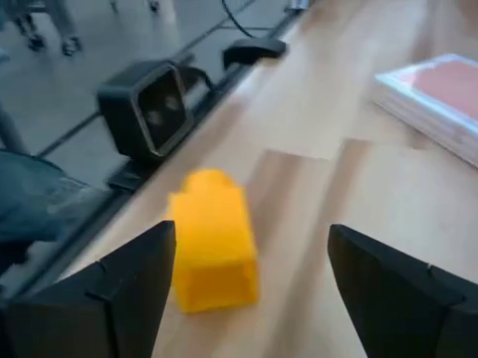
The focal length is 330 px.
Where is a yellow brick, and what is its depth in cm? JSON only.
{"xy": [214, 242], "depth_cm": 11.8}
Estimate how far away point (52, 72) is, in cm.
252.1
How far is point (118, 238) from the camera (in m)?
0.163
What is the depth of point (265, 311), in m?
0.126
